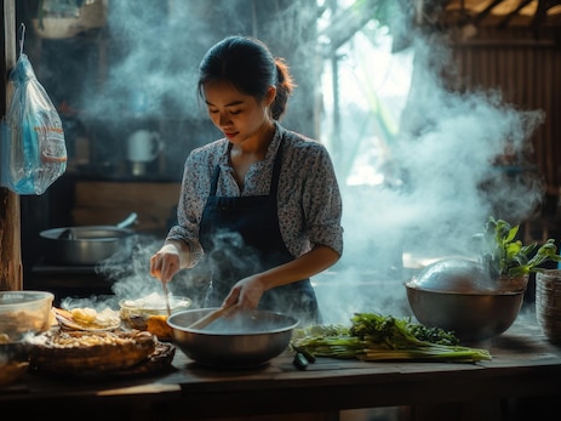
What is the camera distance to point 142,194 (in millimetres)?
6404

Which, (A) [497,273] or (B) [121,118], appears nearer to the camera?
(A) [497,273]

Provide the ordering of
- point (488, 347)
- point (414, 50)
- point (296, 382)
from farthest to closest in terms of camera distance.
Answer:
point (414, 50) → point (488, 347) → point (296, 382)

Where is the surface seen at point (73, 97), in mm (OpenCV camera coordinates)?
(-2030, -1105, 6217)

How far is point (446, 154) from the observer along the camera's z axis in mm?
7380

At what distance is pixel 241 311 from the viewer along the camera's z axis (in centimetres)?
259

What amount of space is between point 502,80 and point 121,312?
6544 mm

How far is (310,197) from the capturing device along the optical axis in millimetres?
3069

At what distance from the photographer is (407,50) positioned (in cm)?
763

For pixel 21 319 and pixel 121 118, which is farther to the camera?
pixel 121 118

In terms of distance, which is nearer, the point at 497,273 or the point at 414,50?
the point at 497,273

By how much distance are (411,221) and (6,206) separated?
414 cm

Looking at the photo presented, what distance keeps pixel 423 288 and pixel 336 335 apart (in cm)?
45

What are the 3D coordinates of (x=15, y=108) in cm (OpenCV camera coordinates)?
(-127, -49, 303)

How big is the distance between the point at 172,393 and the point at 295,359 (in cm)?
53

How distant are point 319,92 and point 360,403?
4472mm

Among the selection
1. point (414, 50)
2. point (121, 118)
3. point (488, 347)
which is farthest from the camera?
point (414, 50)

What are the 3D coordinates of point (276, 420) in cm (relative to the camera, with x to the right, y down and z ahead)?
(-2, 84, 258)

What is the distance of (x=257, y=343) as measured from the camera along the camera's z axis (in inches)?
91.8

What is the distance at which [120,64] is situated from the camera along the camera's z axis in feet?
20.5

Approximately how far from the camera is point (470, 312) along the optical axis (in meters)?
2.78

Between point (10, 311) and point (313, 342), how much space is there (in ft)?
4.05

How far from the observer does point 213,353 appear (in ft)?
7.66
